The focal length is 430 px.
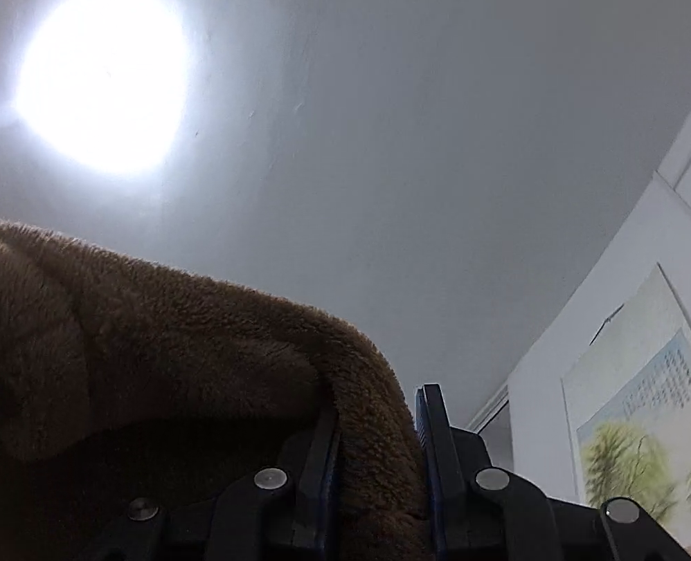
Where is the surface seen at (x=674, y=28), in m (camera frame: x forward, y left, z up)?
(1.075, -1.267, 1.018)

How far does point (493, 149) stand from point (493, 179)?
0.134 metres

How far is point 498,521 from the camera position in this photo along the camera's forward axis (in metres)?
0.061

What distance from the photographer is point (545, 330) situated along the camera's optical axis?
2113mm

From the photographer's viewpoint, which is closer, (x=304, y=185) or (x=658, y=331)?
(x=658, y=331)

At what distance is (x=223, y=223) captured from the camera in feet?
6.655

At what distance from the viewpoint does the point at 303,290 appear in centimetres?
220.5

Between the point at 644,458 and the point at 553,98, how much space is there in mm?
1375

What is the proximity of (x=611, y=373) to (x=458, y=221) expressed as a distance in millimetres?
931

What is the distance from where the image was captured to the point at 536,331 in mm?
2129

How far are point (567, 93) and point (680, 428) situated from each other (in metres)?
1.288

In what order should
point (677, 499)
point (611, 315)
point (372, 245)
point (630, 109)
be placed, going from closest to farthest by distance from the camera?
point (677, 499) → point (630, 109) → point (611, 315) → point (372, 245)

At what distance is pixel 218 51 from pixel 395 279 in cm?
133.3

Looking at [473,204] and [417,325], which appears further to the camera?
[417,325]

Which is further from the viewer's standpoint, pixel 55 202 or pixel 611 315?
pixel 55 202

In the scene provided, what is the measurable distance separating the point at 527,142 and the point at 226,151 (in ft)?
4.209

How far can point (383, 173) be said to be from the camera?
1733 millimetres

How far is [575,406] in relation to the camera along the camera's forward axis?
1613 mm

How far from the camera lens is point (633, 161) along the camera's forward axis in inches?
57.82

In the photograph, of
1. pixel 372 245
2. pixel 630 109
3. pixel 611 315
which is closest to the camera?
pixel 630 109

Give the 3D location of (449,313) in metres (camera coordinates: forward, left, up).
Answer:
(2.145, -0.532, -0.172)

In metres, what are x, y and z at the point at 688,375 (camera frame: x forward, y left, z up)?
(1.017, -1.096, -0.309)

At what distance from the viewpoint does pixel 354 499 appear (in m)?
0.076
